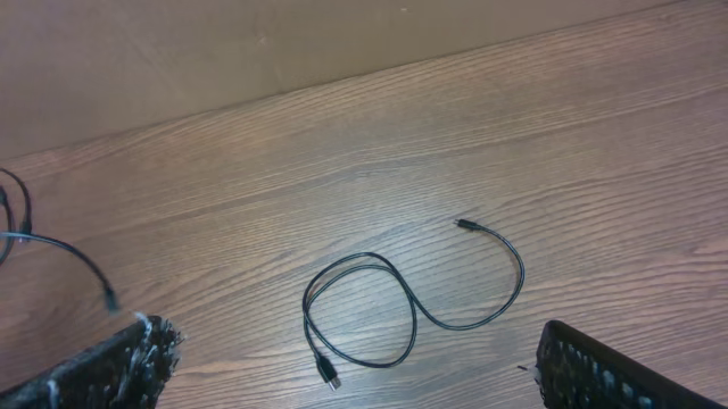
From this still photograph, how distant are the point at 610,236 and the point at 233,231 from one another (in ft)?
1.67

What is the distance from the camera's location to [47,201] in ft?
1.84

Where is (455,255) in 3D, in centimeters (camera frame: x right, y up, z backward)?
(12.5, -6.9, -48.8)

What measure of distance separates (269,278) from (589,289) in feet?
1.36

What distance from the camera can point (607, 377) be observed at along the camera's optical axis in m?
0.07

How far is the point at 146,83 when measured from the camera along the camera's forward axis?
20.05 inches

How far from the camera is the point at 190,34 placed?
45.4 cm

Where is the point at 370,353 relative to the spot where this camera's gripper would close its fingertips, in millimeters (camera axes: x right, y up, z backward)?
(12, -152, -362)

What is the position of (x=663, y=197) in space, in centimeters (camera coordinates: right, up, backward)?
(40.6, 0.8, -49.0)

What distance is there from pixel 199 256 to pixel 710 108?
2.481ft

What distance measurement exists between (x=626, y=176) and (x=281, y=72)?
1.674ft

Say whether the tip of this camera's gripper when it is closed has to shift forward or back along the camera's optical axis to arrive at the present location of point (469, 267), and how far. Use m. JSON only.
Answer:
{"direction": "forward", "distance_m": 0.386}

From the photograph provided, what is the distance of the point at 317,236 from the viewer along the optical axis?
51.0 cm

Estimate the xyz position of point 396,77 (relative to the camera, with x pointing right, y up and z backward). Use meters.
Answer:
(0.056, 0.198, -0.583)

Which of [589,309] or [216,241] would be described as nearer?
[589,309]

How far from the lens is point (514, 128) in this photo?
0.54 meters

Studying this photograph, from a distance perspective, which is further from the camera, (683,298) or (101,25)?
(683,298)

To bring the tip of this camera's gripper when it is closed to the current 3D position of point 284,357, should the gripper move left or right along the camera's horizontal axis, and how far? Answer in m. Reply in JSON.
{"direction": "left", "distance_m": 0.095}

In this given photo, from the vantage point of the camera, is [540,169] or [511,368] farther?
[540,169]

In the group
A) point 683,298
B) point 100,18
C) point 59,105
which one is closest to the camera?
point 100,18

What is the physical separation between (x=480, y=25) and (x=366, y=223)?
0.34 m

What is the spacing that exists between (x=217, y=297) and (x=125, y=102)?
315 millimetres

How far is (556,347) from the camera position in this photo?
0.09m

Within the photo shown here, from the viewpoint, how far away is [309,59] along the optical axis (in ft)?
1.76

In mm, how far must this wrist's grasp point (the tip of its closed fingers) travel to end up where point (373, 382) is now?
396

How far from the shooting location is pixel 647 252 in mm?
469

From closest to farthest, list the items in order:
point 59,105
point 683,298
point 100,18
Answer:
1. point 100,18
2. point 683,298
3. point 59,105
